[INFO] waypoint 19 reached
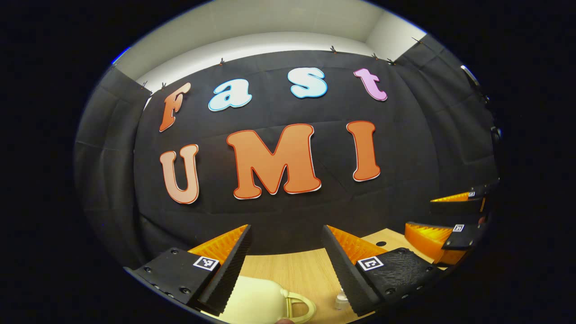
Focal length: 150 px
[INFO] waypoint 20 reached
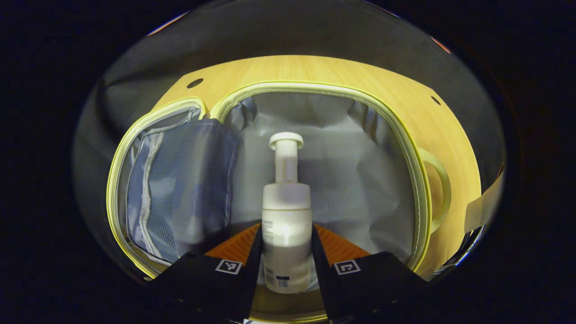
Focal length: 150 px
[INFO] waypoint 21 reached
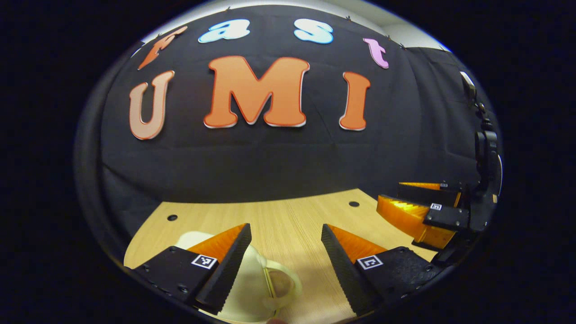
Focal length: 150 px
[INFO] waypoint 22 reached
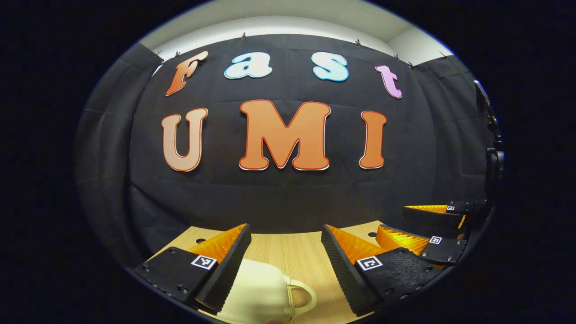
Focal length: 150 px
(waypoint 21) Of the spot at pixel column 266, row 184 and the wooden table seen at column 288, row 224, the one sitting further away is the spot at pixel column 266, row 184.
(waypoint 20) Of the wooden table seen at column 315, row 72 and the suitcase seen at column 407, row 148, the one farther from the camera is the wooden table.
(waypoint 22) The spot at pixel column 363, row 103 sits 57.8 centimetres from the camera.
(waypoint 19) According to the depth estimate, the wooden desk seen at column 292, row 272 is 47.2 centimetres from the camera.
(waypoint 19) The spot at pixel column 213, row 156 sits 56.1 centimetres from the camera.
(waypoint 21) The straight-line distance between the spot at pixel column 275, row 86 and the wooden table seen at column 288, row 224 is 60.1 centimetres.
